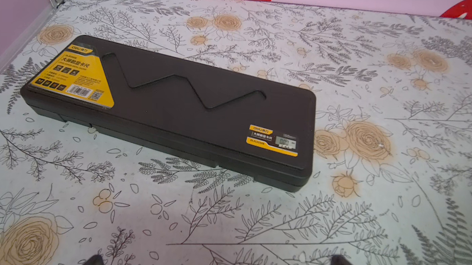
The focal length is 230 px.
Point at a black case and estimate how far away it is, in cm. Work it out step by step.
Pixel: (170, 107)
Opposite edges: (47, 63), (314, 145)
Size in pixels = √((314 − 47)² + (145 − 63)²) = 279 px
True size ≈ 24.3 cm
Distance = focal length × true size / size in pixels = 230 × 24.3 / 279 = 20.0 cm
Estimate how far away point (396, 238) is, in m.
0.162
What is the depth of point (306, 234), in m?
0.162
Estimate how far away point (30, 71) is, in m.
0.242
